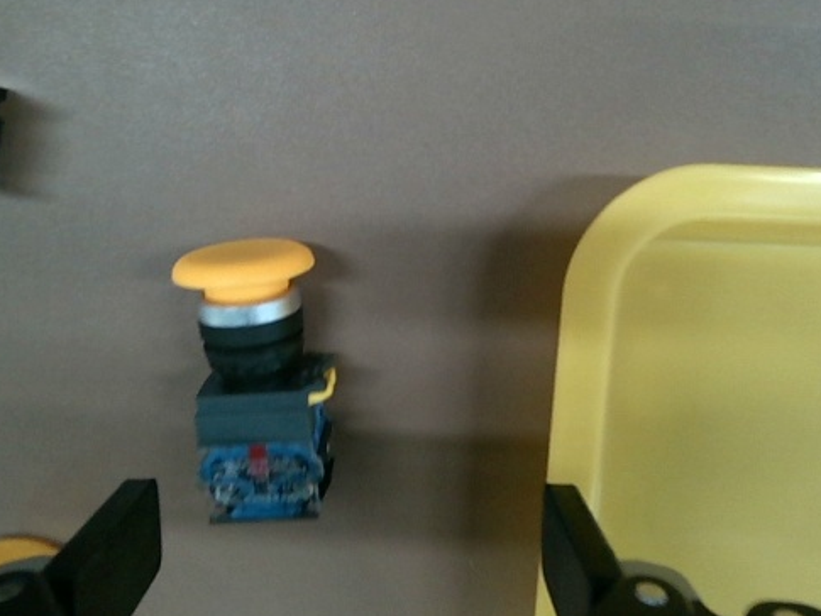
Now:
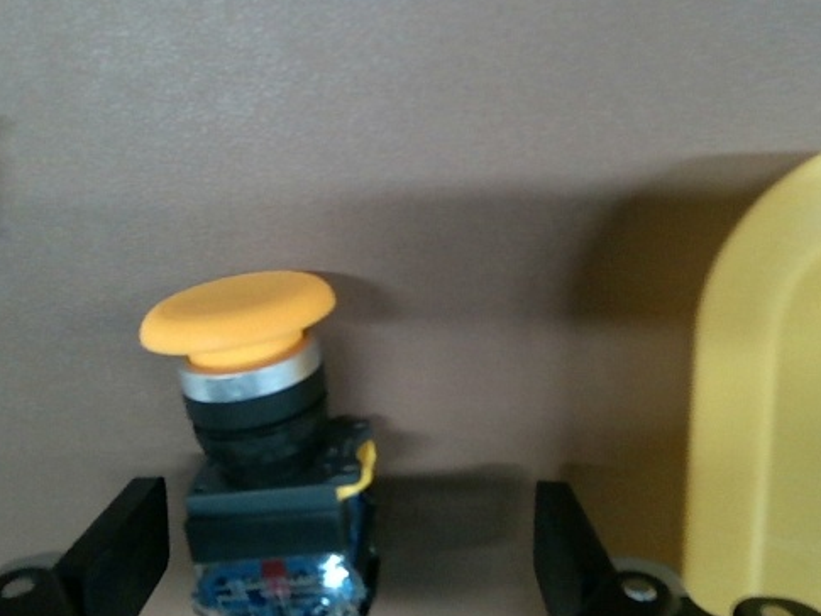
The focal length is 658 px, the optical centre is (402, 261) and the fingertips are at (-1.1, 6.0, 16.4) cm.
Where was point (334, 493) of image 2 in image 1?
[306, 398]
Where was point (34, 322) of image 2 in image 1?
[76, 267]
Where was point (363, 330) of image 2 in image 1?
[332, 289]
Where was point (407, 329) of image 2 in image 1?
[364, 293]
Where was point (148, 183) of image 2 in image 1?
[175, 167]
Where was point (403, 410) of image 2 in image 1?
[358, 350]
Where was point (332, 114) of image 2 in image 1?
[319, 125]
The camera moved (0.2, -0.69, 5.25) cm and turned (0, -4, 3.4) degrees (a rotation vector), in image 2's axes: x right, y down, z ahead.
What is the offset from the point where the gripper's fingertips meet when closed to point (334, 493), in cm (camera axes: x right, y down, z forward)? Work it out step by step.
Match in image 1: (306, 398)
Lens distortion: small
With the camera's turn undone = (306, 398) rotated by (0, 4, -3.4) degrees = (361, 401)
Parallax in y = 401 - 493 = -92 px
Pixels from centre = 401 - 261 = 140 px
Depth = (focal length * move down - pixels from centre * move ahead) / parallax = (658 * (-0.69) - 140 * 5.25) / (-92) = (-454.02 - 735) / (-92) = -1189.02 / (-92) = 12.9 cm
Right of the camera = (x - centre x) * depth / focal length = (334 - 402) * 12.9 / 658 = -1.3 cm
Down from the camera = (y - centre y) * depth / focal length = (493 - 261) * 12.9 / 658 = 4.5 cm
From the fingertips = (right, down, depth) - fingertips = (-1.3, 4.5, 12.9) - (-1.1, 6.0, 16.4) = (-0.2, -1.5, -3.5) cm
Is that point where the fingertips would close? maybe
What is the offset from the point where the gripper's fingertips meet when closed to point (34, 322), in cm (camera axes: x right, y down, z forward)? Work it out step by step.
Match in image 1: (76, 267)
Lens distortion: small
With the camera's turn undone = (76, 267) rotated by (0, 4, -3.4) degrees = (132, 284)
Parallax in x = 132 - 34 = 98 px
Pixels from centre = 132 - 402 = -270 px
Depth = (focal length * move right - pixels from centre * move ahead) / parallax = (658 * 0.2 - (-270) * 5.25) / 98 = (131.6 - (-1417.5)) / 98 = 1549.1 / 98 = 15.8 cm
Right of the camera = (x - centre x) * depth / focal length = (34 - 402) * 15.8 / 658 = -8.8 cm
Down from the camera = (y - centre y) * depth / focal length = (322 - 261) * 15.8 / 658 = 1.5 cm
From the fingertips = (right, down, depth) - fingertips = (-8.8, 1.5, 15.8) - (-1.1, 6.0, 16.4) = (-7.7, -4.5, -0.6) cm
Is that point where the fingertips would close? no
